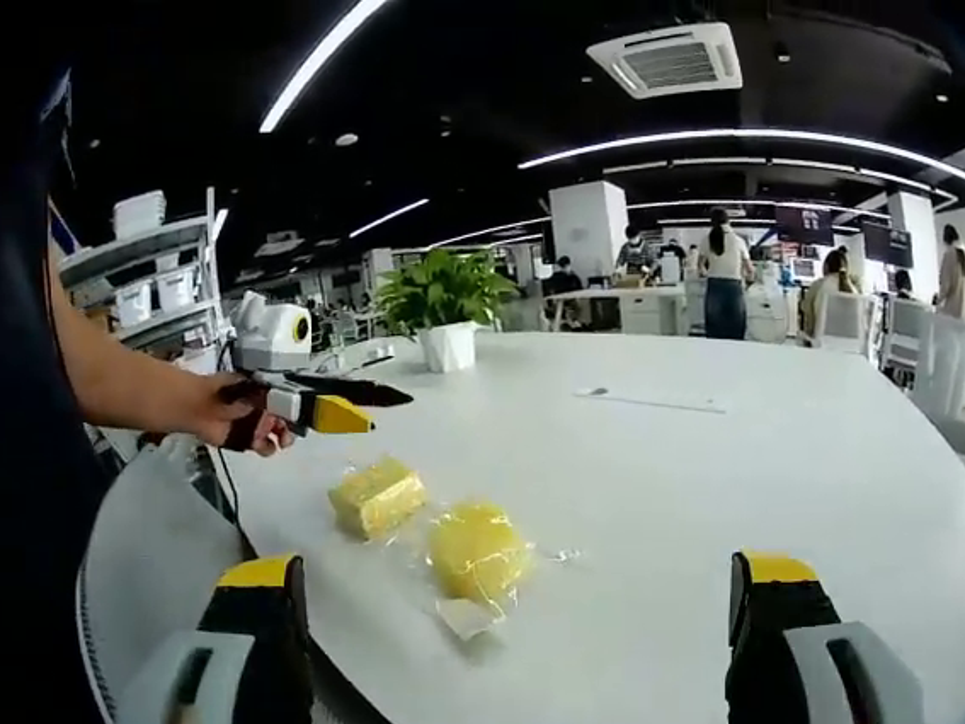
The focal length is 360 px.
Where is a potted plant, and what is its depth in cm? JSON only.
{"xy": [434, 298], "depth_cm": 83.9}
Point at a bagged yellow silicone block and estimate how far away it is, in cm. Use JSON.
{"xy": [376, 498], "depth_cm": 34.3}
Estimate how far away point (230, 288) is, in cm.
428.0
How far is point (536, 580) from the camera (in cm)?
26.5
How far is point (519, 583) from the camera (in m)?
0.263
